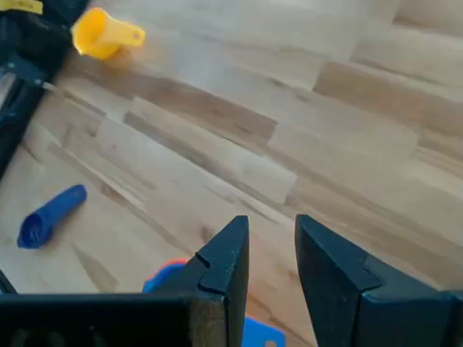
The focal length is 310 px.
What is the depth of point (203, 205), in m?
0.373
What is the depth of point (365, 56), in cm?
32.3
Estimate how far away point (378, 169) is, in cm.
29.7
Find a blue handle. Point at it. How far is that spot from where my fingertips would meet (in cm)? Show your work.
Where the fingertips would meet: pixel (275, 228), depth ≈ 10.9 cm
Blue handle: pixel (40, 222), depth ≈ 46.7 cm
Ahead = object depth - fingertip depth = 46.7 - 10.9 = 35.8 cm
Right of the fingertips ≈ -31.8 cm
Down from the fingertips ≈ 5.2 cm
Distance = √(ahead² + right² + down²) = √(35.8² + (-31.8)² + 5.2²) = 48.2 cm
